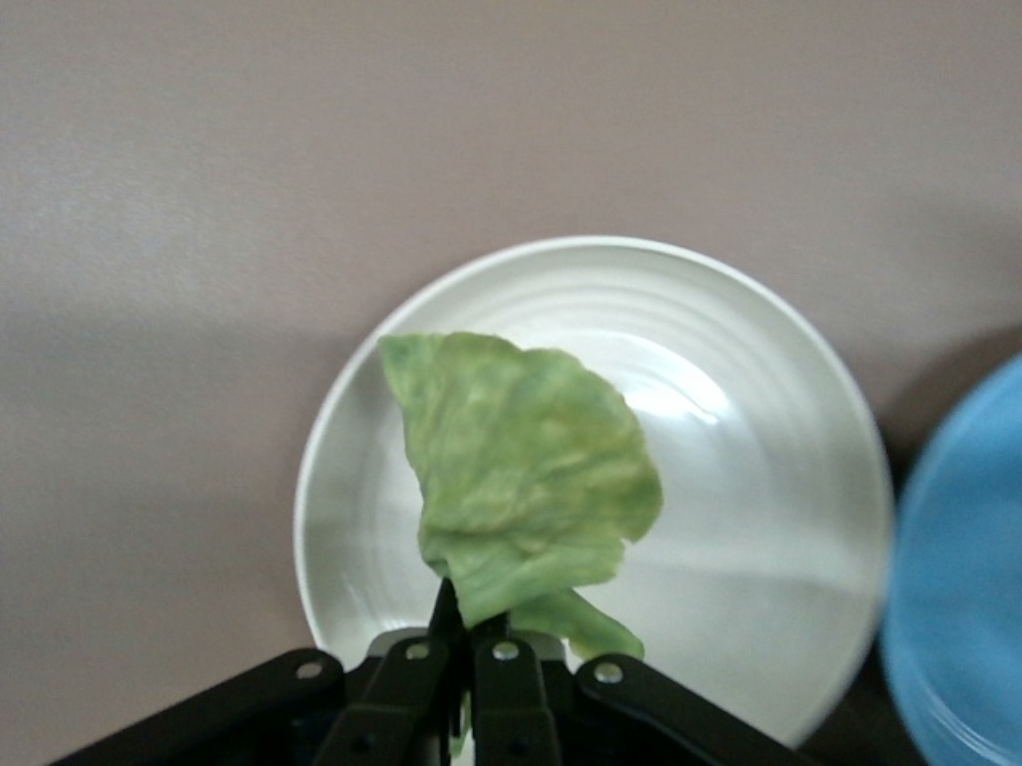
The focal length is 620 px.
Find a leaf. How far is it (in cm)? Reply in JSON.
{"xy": [519, 469], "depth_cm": 13.6}
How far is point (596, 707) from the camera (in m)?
0.105
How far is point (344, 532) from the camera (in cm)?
20.7
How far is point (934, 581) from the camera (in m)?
0.218
